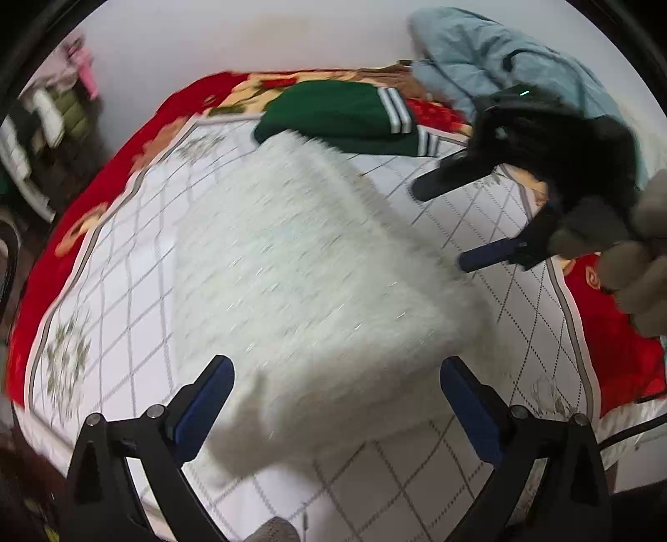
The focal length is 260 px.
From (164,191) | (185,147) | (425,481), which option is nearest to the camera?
(425,481)

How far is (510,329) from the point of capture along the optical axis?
24.3 centimetres

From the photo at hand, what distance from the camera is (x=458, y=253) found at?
298 millimetres

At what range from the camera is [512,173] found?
43.1 cm

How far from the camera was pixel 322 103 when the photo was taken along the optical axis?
0.401 m

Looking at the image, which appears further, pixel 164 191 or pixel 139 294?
pixel 164 191

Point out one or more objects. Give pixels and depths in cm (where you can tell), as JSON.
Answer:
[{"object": "bed", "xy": [125, 292], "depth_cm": 25.2}, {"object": "folded sweater", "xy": [309, 275]}]

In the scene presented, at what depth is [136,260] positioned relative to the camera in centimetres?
27.9

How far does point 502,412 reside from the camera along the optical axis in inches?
2.55

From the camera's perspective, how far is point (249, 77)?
0.729 meters

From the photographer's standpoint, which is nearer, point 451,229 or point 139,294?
point 139,294

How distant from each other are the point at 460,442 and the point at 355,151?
0.441 meters

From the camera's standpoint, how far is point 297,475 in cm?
16.5

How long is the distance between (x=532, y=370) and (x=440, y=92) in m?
0.772

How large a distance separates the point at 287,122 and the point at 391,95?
0.224 meters

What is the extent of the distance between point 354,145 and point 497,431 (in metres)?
0.445

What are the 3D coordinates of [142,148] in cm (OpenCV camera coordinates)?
(-50.9, -35.2, 45.5)

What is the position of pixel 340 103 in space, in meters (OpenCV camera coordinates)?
(0.007, -0.344, 0.402)
